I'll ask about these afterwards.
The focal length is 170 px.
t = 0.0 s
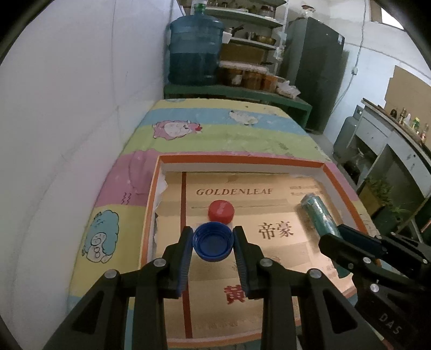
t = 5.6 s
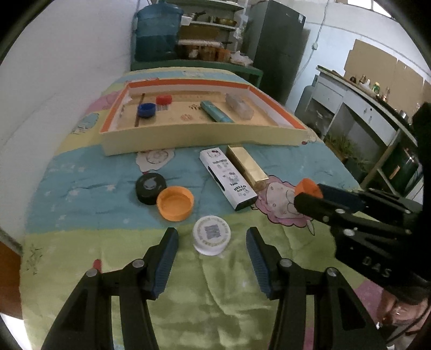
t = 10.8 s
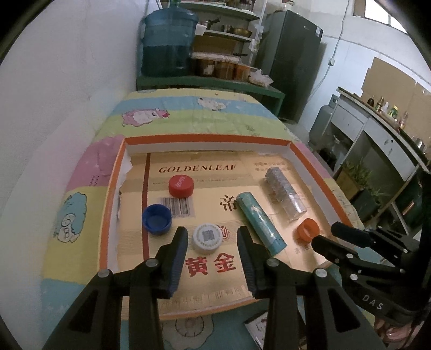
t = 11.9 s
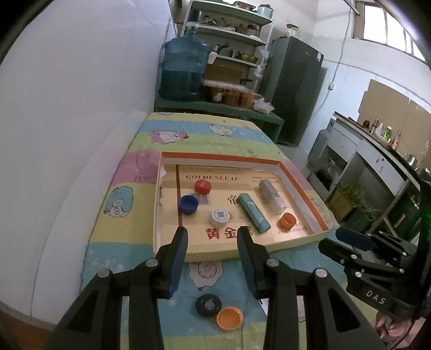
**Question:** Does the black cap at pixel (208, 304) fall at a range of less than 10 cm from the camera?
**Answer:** nope

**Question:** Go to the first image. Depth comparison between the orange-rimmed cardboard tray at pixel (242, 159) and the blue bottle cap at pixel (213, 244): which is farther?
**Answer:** the orange-rimmed cardboard tray

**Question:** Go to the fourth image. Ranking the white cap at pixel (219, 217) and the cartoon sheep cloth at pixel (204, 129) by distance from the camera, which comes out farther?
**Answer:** the cartoon sheep cloth

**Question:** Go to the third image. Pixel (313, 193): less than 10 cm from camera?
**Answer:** nope

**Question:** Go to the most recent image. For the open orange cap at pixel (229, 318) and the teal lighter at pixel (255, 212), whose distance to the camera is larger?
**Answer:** the teal lighter

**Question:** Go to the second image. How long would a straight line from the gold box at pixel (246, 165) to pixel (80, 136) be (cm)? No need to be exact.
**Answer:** approximately 25 cm

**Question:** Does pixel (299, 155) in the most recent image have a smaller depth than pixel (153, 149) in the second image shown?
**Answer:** nope

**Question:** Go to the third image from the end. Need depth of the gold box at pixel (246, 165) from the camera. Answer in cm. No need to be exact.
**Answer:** approximately 17 cm

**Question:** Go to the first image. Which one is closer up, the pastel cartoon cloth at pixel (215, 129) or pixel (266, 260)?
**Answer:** pixel (266, 260)

